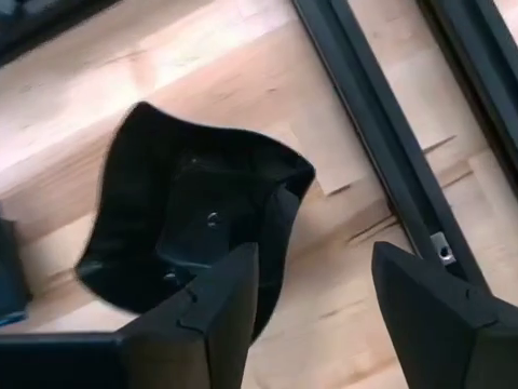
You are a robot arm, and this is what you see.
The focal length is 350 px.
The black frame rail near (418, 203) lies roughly 8 centimeters from the fingertips.
